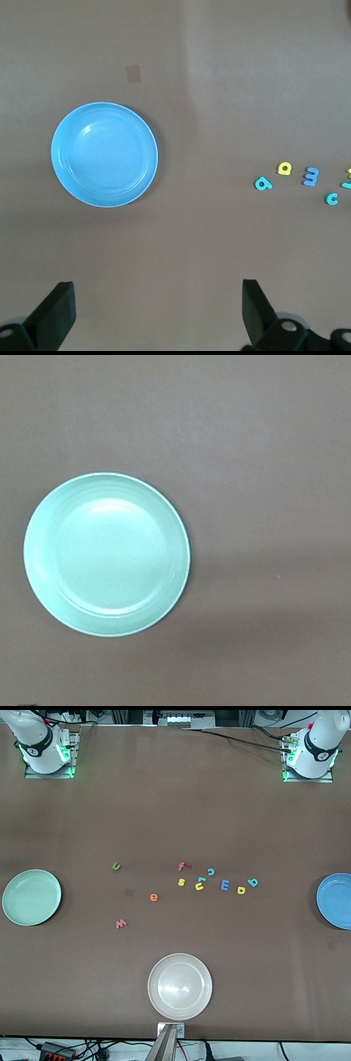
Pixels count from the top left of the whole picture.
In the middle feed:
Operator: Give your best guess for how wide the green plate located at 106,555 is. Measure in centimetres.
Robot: 20.0cm.
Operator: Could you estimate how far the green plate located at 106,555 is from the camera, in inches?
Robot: 22.4in.
